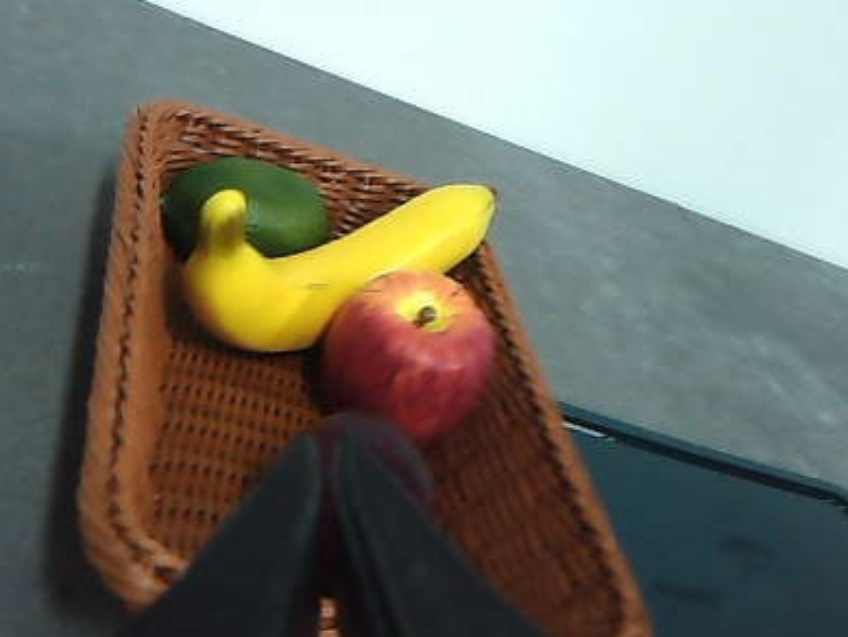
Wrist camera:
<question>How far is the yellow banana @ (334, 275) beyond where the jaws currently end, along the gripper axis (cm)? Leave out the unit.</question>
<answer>29.9</answer>
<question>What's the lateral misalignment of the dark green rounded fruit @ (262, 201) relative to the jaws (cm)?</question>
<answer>left: 3.2</answer>
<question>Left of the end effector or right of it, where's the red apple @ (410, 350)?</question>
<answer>right</answer>
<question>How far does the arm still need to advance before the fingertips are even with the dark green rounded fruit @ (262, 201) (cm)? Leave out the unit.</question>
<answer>33.0</answer>
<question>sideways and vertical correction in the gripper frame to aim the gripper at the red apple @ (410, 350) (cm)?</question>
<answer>right: 3.1, down: 11.0</answer>
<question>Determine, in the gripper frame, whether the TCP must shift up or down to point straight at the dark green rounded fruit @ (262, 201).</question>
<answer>down</answer>
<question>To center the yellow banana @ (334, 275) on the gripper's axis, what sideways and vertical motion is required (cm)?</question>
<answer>right: 0.2, down: 10.2</answer>
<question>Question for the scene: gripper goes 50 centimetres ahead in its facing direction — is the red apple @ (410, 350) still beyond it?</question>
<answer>No.</answer>
